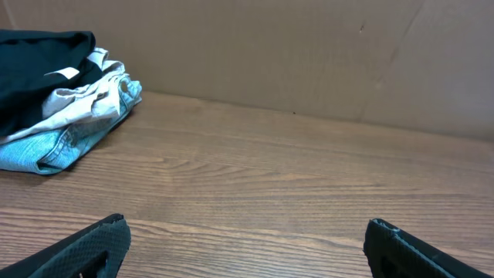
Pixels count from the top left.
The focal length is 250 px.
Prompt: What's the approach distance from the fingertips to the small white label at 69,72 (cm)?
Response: 28.5 cm.

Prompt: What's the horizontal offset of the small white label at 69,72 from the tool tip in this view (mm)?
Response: Left: 251 mm.

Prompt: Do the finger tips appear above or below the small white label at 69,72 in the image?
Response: Below.

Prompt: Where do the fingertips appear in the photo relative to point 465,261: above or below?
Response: Above.

